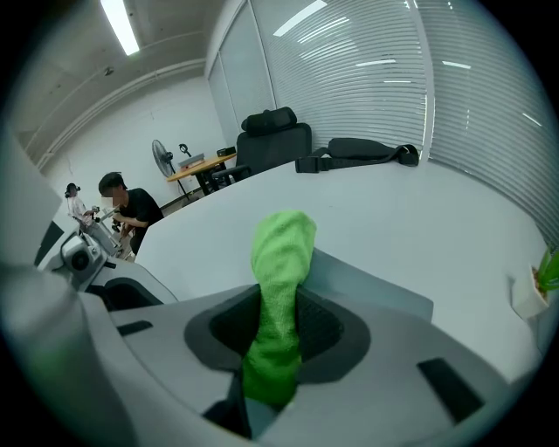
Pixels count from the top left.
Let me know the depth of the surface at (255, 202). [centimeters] ~28.3 centimeters.
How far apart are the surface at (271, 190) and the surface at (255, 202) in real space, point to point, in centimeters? ~6.1 centimeters.
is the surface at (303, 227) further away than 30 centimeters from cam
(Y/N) N.
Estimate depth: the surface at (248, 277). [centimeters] ~14.4 centimeters.
